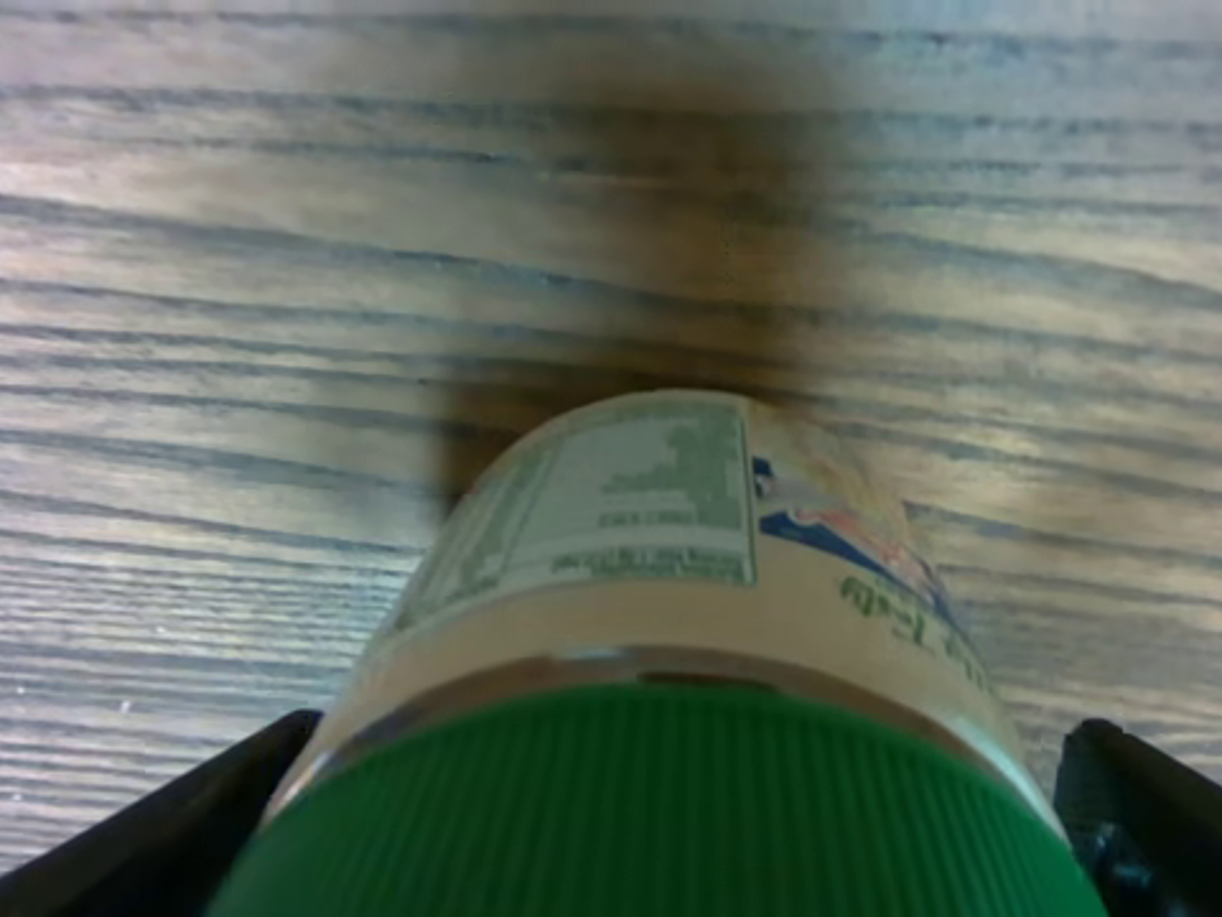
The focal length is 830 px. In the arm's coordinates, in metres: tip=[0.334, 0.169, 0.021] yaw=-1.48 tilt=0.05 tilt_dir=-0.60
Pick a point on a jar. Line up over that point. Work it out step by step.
Jar: at (640, 551)
Spot straight below the gripper: (702, 624)
Gap right in the image ≈ -0.006 m
Gap up in the image ≈ 0.034 m
Image right, in the arm's axes = (cos(yaw), sin(yaw)) = (cos(-1.48), sin(-1.48)) = (0.091, -0.996)
Image up, in the arm's axes = (-sin(yaw), cos(yaw)) = (0.996, 0.091)
Move = gap right × image right + gap up × image up = -0.006 × (0.091, -0.996) + 0.034 × (0.996, 0.091) = (0.033, 0.009) m
Goal = tip + move = (0.334, 0.169) + (0.033, 0.009) = (0.367, 0.178) m
Length of the move = √(0.033² + 0.009²) = 0.034 m
Lined up before the move (within 0.02 m)? 0.034 ≥ 0.02, so no
